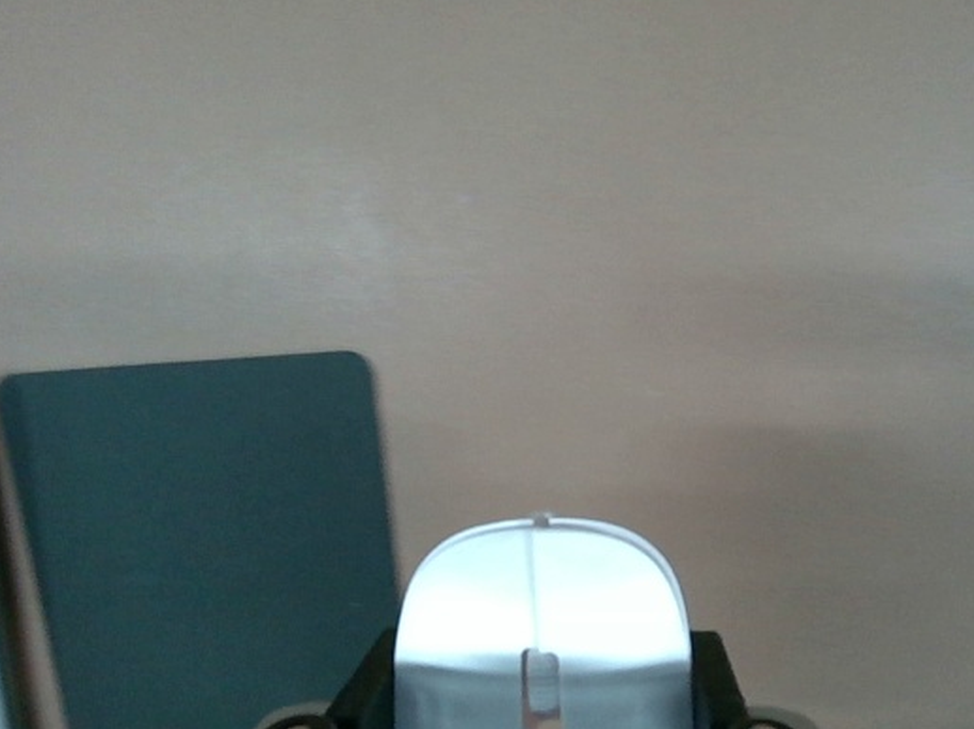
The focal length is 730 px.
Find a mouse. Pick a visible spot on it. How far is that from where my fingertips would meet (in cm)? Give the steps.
Where the fingertips would meet: pixel (549, 689), depth ≈ 16.4 cm
Mouse: pixel (545, 724), depth ≈ 12.9 cm
Ahead = object depth − fingertip depth = 12.9 − 16.4 = -3.5 cm
Right of the fingertips ≈ 0.1 cm
Down from the fingertips ≈ -0.7 cm
Straight-line distance = √(ahead² + right² + down²) = √((-3.5)² + 0.1² + (-0.7)²) = 3.6 cm
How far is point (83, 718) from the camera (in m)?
0.323
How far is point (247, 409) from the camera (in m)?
0.293
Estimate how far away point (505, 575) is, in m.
0.131
